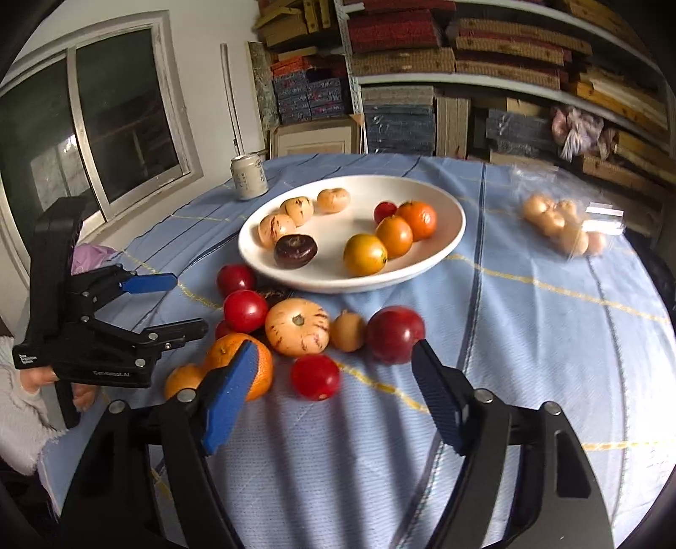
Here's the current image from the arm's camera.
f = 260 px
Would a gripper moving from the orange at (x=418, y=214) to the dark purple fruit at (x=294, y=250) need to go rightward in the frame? no
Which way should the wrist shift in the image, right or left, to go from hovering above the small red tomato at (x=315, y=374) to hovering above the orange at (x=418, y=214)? right
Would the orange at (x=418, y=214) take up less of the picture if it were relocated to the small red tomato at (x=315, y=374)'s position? no
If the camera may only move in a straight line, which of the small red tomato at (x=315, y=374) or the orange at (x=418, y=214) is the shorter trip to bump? the small red tomato
